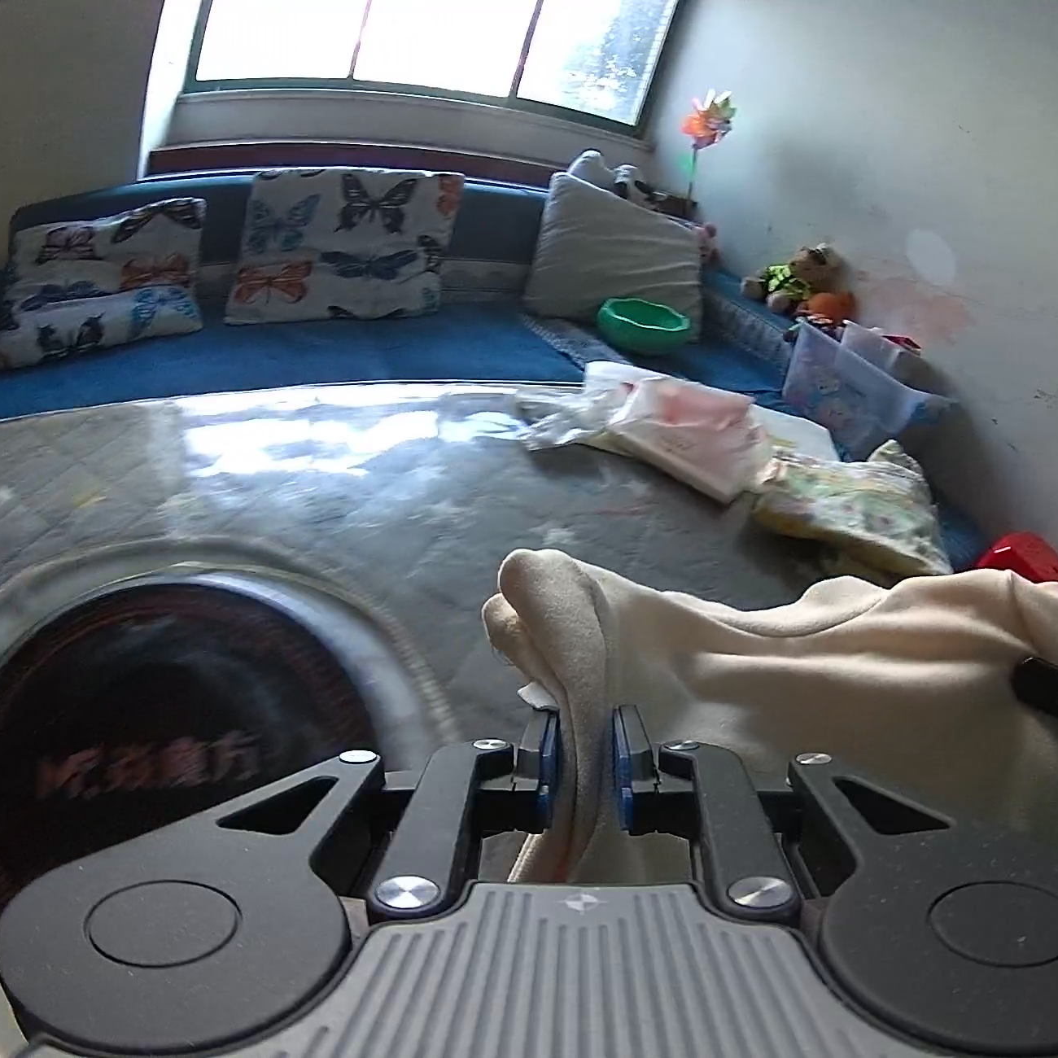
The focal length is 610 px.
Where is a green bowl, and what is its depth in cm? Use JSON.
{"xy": [642, 328], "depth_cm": 154.2}
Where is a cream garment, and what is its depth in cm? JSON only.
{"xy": [917, 721], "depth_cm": 19.1}
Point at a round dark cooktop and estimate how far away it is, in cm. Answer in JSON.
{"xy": [154, 703], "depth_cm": 22.8}
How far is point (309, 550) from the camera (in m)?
0.328
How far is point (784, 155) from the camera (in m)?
1.711
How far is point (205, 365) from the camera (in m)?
1.095
